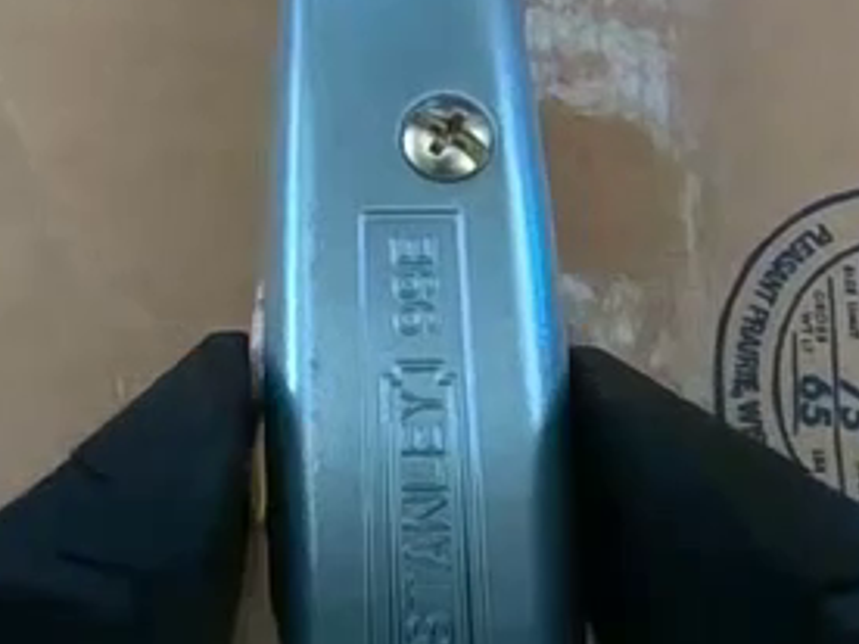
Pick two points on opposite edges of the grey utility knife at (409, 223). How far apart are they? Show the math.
Actual size ≈ 2.7 cm
Endpoints: (277, 232), (547, 215)
Size in pixels = √((547 − 277)² + (232 − 215)²) = 271 px
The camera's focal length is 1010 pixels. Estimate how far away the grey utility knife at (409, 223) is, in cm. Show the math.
Depth = focal length × actual size ÷ size in pixels = 1010 × 2.7 ÷ 271 = 10.1 cm
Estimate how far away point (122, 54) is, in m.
0.122
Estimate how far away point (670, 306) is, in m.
0.111
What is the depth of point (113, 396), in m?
0.106
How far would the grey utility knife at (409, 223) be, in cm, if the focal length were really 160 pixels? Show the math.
Depth = focal length × actual size ÷ size in pixels = 160 × 2.7 ÷ 271 = 1.6 cm
